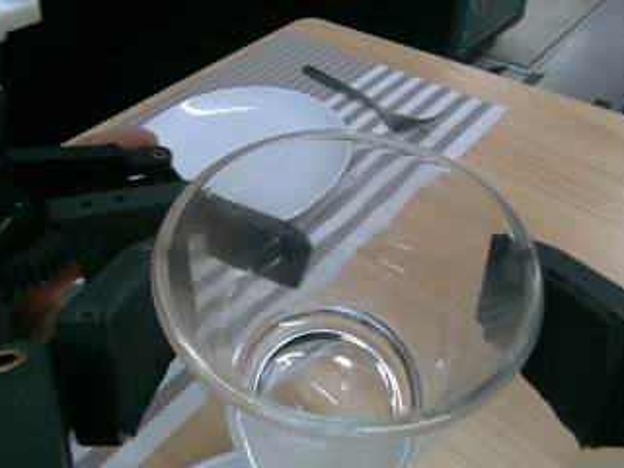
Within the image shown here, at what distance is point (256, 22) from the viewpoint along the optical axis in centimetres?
132.9

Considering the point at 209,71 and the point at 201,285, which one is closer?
the point at 201,285

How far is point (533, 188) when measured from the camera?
0.33 m

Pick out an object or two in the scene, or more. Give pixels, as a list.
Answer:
- glass [348,390]

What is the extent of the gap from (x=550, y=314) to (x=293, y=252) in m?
0.07

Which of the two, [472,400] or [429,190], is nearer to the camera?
[472,400]

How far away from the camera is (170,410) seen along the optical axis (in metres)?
0.24

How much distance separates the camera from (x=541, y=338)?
81 mm

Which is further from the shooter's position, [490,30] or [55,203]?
[490,30]

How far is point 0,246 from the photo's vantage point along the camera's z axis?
11.0 centimetres

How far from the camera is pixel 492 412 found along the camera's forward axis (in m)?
0.23

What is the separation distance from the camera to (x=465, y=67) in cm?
45.9

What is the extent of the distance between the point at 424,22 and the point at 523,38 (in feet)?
2.55

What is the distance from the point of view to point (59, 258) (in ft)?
0.39

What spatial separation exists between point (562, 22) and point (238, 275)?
2314 mm

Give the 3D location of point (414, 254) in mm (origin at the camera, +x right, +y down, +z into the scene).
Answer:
(29, 6, 121)

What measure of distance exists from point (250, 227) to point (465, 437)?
18.0 cm

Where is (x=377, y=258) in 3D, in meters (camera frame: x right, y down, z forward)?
(0.020, 0.008, 0.133)
